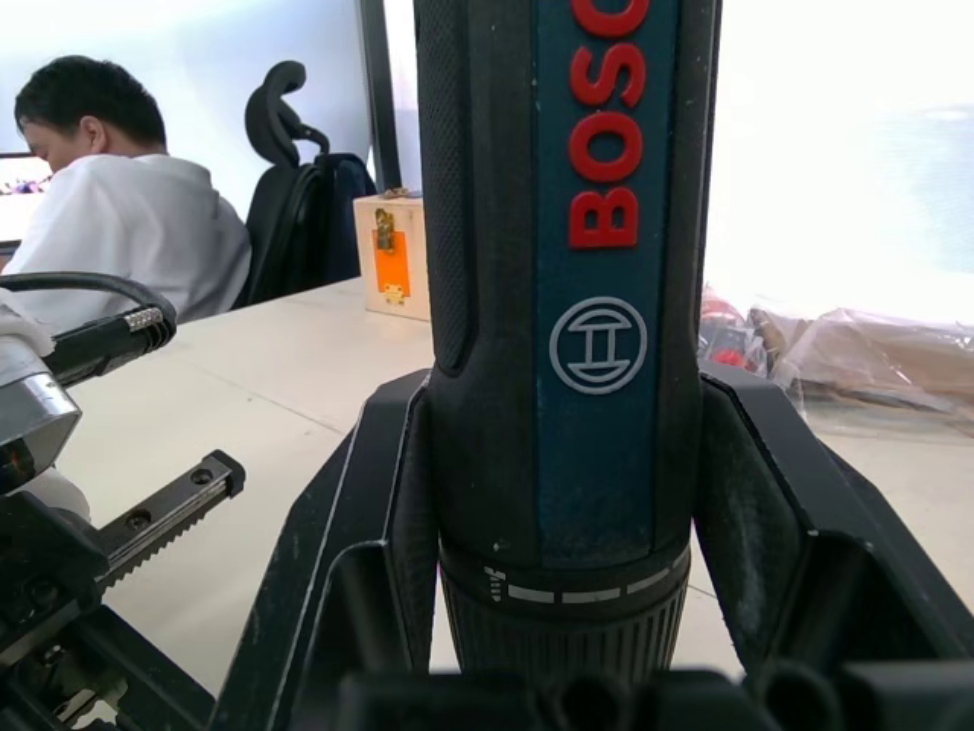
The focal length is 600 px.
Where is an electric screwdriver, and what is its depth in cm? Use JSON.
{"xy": [566, 136], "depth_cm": 6.3}
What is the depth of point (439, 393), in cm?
7.9
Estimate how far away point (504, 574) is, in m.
0.08
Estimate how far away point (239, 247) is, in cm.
106.4
